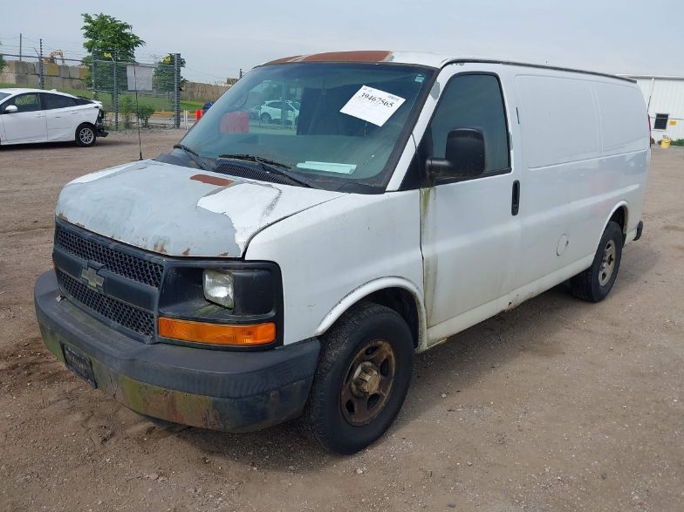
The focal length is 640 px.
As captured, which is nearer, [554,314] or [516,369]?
[516,369]

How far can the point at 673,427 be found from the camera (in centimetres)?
397

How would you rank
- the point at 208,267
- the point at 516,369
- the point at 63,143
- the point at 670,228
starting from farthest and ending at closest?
the point at 63,143 > the point at 670,228 > the point at 516,369 > the point at 208,267

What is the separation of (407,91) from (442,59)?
0.36 m

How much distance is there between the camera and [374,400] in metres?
3.58

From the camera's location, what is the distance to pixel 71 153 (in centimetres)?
1539

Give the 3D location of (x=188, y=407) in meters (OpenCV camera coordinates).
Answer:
(-0.69, 0.68, 2.85)

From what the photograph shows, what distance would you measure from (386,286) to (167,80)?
2176cm

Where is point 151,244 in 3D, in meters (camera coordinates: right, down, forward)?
(-0.86, -0.05, 2.89)

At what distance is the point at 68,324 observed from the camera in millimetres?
3291

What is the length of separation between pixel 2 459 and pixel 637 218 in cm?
604

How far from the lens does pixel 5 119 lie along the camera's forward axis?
15.0 meters

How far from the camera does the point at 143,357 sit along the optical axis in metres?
2.89

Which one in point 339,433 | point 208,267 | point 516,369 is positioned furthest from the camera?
point 516,369

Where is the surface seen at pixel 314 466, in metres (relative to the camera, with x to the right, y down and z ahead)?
(-0.15, 1.12, 3.40)

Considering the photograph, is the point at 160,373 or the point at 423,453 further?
the point at 423,453

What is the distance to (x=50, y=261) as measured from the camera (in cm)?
652

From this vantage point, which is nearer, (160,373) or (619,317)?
(160,373)

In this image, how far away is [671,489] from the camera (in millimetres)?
3348

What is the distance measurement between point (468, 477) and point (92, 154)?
14326 mm

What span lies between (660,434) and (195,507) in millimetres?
2774

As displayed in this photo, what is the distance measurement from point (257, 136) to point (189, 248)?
1278 mm

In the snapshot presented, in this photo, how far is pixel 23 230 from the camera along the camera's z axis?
25.4ft
